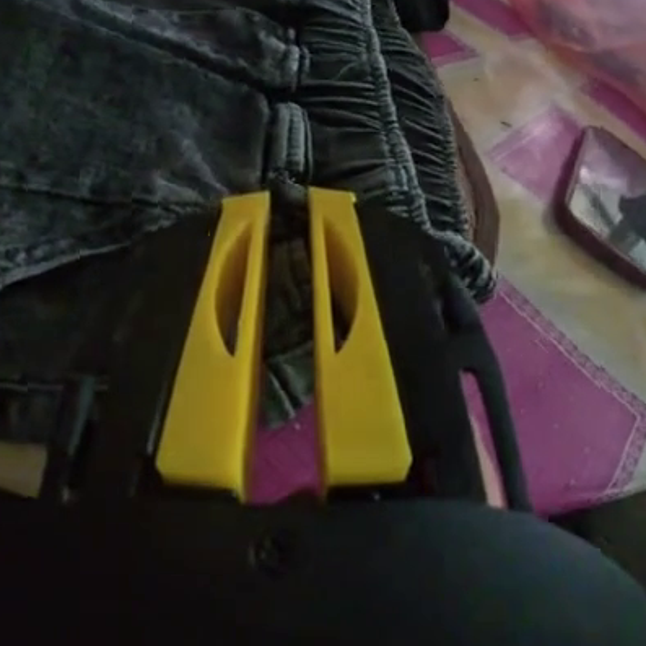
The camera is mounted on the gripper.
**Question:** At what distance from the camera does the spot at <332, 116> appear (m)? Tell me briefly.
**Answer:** Measured from the camera, the spot at <332, 116> is 0.289 m away.

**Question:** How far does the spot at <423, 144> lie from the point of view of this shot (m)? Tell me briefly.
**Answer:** The camera sees the spot at <423, 144> at a depth of 0.323 m.

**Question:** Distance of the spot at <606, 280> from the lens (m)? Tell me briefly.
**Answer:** Looking through the camera, the spot at <606, 280> is about 0.376 m away.

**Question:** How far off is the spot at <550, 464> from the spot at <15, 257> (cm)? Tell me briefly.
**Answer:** The spot at <15, 257> and the spot at <550, 464> sit about 32.9 cm from each other.

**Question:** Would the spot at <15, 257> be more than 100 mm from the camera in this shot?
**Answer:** yes

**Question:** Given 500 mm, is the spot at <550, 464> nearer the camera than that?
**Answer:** yes

